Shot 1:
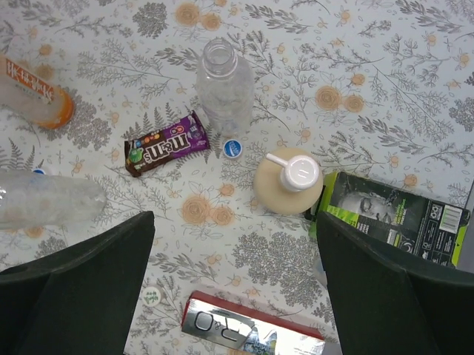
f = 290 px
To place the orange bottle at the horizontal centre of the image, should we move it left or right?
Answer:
right
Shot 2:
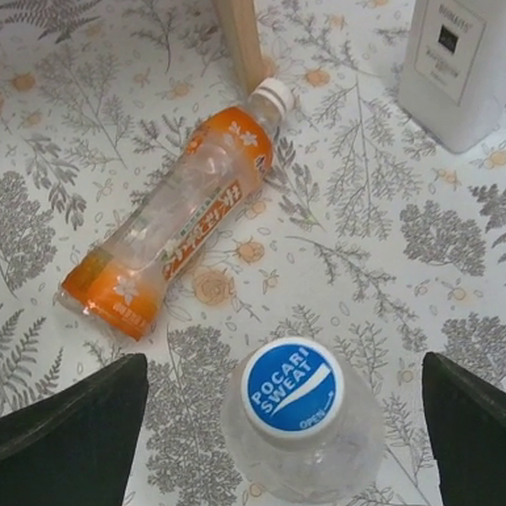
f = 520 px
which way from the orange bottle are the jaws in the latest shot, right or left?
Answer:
right
